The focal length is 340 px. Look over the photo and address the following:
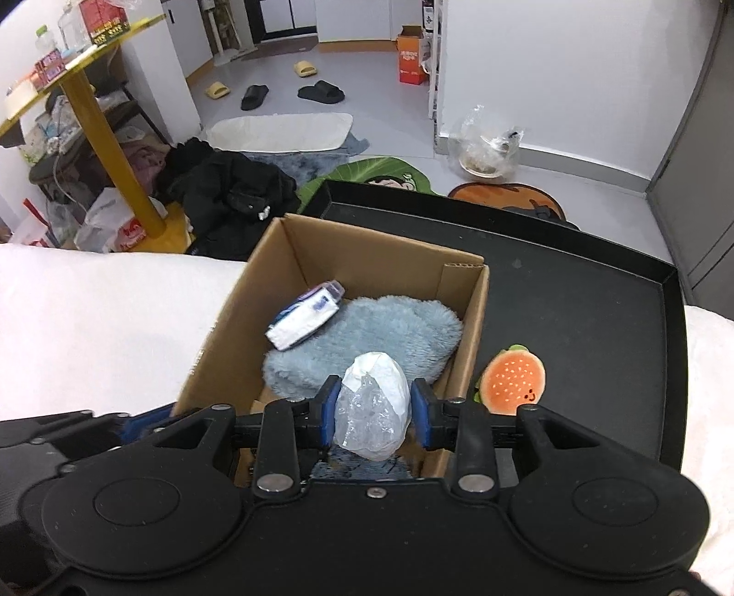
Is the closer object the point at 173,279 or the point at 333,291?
the point at 333,291

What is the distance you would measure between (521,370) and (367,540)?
0.230m

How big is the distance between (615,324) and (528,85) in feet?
3.140

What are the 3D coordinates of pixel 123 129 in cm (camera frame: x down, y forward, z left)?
(-72.6, 99.4, 106.2)

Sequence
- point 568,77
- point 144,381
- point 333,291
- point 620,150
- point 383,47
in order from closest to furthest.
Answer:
point 333,291
point 144,381
point 568,77
point 620,150
point 383,47

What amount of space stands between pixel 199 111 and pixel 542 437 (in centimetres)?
209.0

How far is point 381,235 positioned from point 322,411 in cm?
14.7

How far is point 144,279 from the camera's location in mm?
346

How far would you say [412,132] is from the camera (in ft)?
4.063

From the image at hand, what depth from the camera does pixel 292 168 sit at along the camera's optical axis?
113.9cm

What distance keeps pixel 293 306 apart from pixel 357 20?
89.18 inches

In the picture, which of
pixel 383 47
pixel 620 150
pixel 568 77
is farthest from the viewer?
pixel 383 47

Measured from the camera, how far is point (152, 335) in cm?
30.9

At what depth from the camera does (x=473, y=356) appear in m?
0.183

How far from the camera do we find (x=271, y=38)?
2.121m

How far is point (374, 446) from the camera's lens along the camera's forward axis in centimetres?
11.8

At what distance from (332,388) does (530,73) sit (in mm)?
1142

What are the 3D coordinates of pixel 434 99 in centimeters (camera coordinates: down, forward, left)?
(-82.8, 119.9, -23.3)

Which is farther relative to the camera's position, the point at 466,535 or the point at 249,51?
the point at 249,51

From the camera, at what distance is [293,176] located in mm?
1114

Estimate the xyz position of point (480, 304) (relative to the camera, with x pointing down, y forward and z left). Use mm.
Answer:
(1, 196, -61)

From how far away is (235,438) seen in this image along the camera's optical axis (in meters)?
0.085

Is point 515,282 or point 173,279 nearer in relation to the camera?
point 515,282
